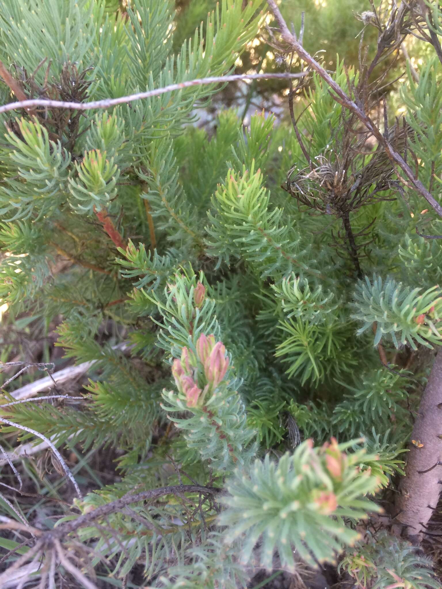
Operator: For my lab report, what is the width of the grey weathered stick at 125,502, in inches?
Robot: Approximately 0.2 inches
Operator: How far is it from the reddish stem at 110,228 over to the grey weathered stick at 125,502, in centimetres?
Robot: Approximately 19.4 centimetres
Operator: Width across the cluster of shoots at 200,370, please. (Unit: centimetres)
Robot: Approximately 2.6 centimetres
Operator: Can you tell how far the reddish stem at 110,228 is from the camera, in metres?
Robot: Approximately 0.383 metres
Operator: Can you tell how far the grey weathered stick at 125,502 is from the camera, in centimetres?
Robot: Approximately 28.0 centimetres
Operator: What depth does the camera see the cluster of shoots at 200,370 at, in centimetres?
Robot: Approximately 27.1 centimetres
